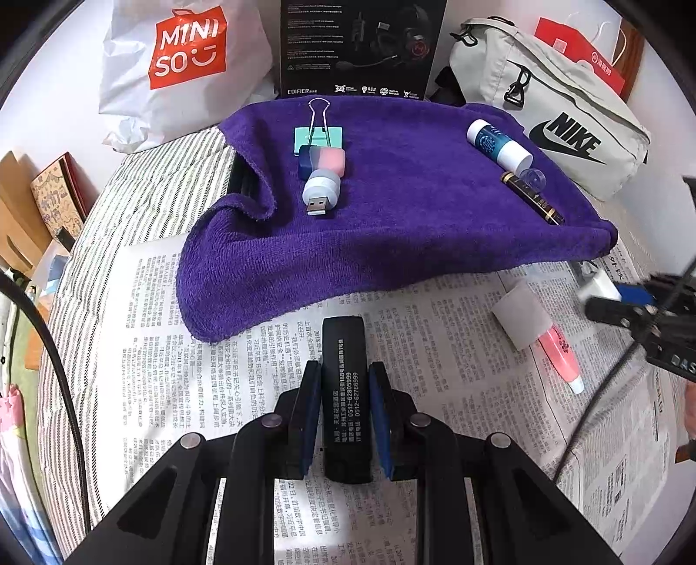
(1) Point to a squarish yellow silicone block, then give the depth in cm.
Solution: Not in view
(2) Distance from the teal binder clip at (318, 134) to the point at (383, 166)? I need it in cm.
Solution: 6.3
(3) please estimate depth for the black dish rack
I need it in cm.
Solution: Not in this picture
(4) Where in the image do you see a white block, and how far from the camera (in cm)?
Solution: (520, 315), 12.6 centimetres
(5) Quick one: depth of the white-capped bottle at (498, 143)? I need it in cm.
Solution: 21.2
